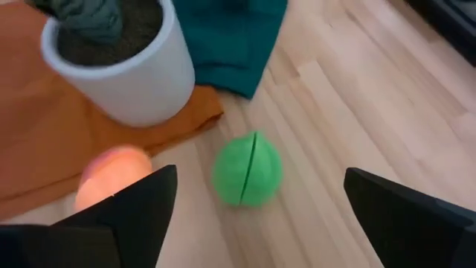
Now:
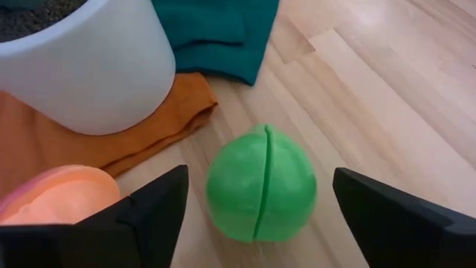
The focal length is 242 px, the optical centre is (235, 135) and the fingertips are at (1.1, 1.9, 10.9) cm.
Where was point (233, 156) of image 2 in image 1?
[232, 151]
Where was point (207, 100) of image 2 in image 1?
[216, 109]
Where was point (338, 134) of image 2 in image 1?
[307, 141]
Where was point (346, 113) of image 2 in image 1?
[316, 126]
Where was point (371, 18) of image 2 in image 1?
[345, 53]
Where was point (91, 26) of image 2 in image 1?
[149, 63]
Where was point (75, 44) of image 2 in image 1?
[138, 72]
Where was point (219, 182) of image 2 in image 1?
[220, 168]
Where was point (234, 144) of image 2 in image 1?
[233, 142]
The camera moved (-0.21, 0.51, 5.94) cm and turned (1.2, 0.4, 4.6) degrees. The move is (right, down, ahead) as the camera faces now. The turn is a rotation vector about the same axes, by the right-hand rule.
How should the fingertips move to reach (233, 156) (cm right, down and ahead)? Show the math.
Same point in image 1: (232, 151)
Lens distortion: small
Corrected for the turn = (232, 151) rotated by (-1.2, -0.4, -4.6) degrees = (232, 156)
Parallax in x = 232 - 233 = -1 px, too small to triangulate
Depth by eye ~ 9.8 cm
Right of the camera = (x - centre x) * depth / focal length = (233 - 235) * 9.8 / 242 = -0.1 cm
Down from the camera = (y - centre y) * depth / focal length = (156 - 135) * 9.8 / 242 = 0.9 cm
From the fingertips = (right, down, depth) - fingertips = (-0.1, 0.9, 9.8) - (1.1, 1.9, 10.9) = (-1.2, -1.0, -1.1) cm
Would closing now pinch that exact spot? maybe
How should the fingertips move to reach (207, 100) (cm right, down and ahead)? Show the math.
Same point in image 1: (216, 109)
Lens distortion: small
Corrected for the turn = (216, 109) rotated by (-1.2, -0.4, -4.6) degrees = (213, 116)
Parallax in y = 116 - 100 = 16 px
Pixels from centre = 116 - 135 = -19 px
Depth = (focal length * move down - pixels from centre * move ahead) / parallax = (242 * 0.51 - (-19) * 5.94) / 16 = (123.42 - (-112.86)) / 16 = 236.28 / 16 = 14.8 cm
Right of the camera = (x - centre x) * depth / focal length = (207 - 235) * 14.8 / 242 = -1.7 cm
Down from the camera = (y - centre y) * depth / focal length = (100 - 135) * 14.8 / 242 = -2.1 cm
From the fingertips = (right, down, depth) - fingertips = (-1.7, -2.1, 14.8) - (1.1, 1.9, 10.9) = (-2.8, -4.0, 3.9) cm
Would closing now pinch that exact spot? no
